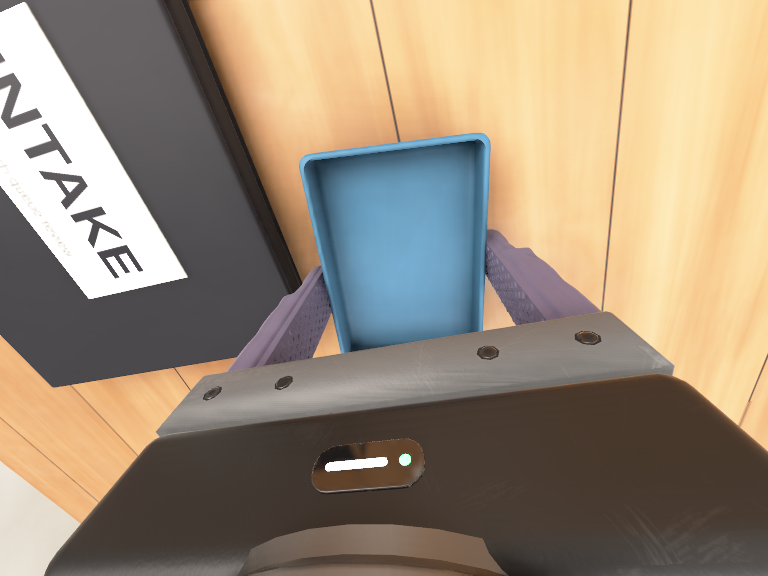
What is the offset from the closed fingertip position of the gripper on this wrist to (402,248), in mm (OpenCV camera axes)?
(-1, -10, -8)

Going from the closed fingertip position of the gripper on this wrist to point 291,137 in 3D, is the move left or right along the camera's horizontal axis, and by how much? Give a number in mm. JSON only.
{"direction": "left", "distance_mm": 68}

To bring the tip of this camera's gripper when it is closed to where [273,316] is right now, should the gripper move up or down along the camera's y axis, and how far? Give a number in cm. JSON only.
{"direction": "down", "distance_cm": 2.7}

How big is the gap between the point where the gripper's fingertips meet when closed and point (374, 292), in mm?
25

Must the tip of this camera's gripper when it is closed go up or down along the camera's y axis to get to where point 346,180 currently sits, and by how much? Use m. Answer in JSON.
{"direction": "up", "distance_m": 0.045}

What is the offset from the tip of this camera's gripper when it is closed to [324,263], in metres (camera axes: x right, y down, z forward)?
(-0.045, 0.000, -0.021)

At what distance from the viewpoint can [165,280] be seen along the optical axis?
194 mm

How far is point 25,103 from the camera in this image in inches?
5.94

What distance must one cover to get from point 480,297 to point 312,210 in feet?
0.34

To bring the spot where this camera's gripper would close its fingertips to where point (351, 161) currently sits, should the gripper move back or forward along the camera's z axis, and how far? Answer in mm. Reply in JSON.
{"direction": "back", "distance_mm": 29}

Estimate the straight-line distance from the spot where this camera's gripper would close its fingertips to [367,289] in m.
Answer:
0.03

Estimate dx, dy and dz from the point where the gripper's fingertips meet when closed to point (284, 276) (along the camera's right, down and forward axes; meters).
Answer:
(-0.078, 0.006, 0.010)

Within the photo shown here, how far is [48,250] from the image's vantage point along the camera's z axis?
19.1 centimetres

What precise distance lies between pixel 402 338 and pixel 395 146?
4.86 inches

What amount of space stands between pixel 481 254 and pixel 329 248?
0.09 m

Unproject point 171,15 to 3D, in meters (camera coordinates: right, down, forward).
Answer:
(-0.099, -0.127, 0.137)

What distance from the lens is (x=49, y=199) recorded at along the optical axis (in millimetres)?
174

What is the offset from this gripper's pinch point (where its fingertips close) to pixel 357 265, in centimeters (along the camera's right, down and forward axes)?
(-2.9, -0.1, -0.2)

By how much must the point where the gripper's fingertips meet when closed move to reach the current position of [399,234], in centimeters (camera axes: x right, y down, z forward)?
(-0.3, -1.8, -1.2)

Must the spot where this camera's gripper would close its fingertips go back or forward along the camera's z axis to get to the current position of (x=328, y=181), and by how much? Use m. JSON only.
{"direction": "back", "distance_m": 0.023}
